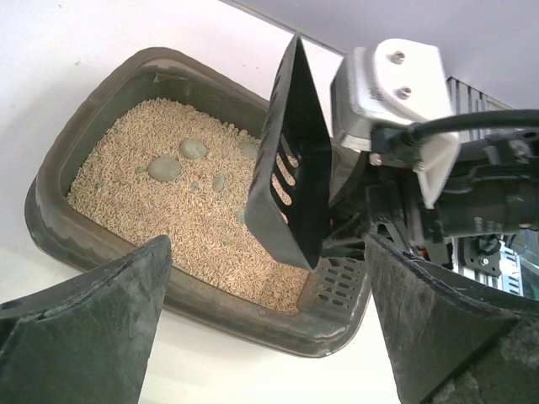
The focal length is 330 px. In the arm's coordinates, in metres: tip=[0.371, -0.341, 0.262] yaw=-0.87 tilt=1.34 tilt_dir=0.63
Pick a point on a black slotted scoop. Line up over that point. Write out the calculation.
Black slotted scoop: at (290, 167)
Where the gripper would land: (221, 299)
Error right in the image ≈ 0.032 m
Error up in the image ≈ 0.080 m
Image right, in the arm's axes = (cos(yaw), sin(yaw)) = (cos(-0.87), sin(-0.87)) = (0.645, -0.764)
Image up, in the arm's axes = (-sin(yaw), cos(yaw)) = (0.764, 0.645)
Move = error right × image right + error up × image up = 0.032 × (0.645, -0.764) + 0.080 × (0.764, 0.645) = (0.082, 0.027) m
New position = tip + move = (0.371, -0.341) + (0.082, 0.027) = (0.453, -0.314) m
Length of the move = √(0.082² + 0.027²) = 0.086 m
Lined up to begin with (within 0.02 m)? 0.086 ≥ 0.02, so no
